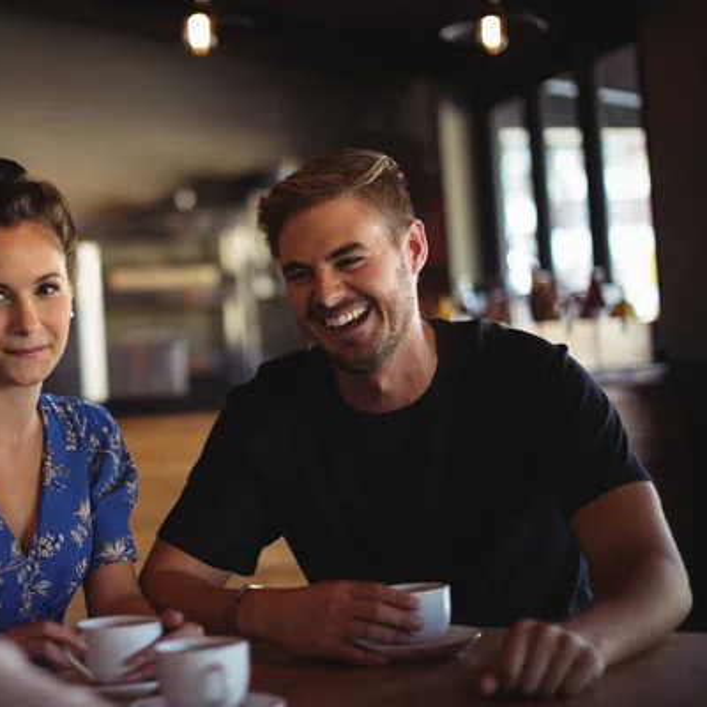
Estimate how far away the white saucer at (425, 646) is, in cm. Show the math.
Edge pixels: (363, 649), (480, 630)
True span ≈ 13.1 cm
Span in pixels = √((480 - 363)² + (649 - 630)²) = 119 px
Focal length ≈ 1200 px
Distance = focal length × true span / span in pixels = 1200 × 13.1 / 119 = 132.1 cm
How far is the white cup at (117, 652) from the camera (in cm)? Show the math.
Edge pixels: (76, 628), (163, 628)
True span ≈ 8.9 cm
Span in pixels = 163 - 76 = 87 px
Distance = focal length × true span / span in pixels = 1200 × 8.9 / 87 = 122.8 cm
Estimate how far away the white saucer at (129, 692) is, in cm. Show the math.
Edge pixels: (93, 689), (158, 684)
True span ≈ 6.6 cm
Span in pixels = √((158 - 93)² + (689 - 684)²) = 65 px
Distance = focal length × true span / span in pixels = 1200 × 6.6 / 65 = 121.8 cm
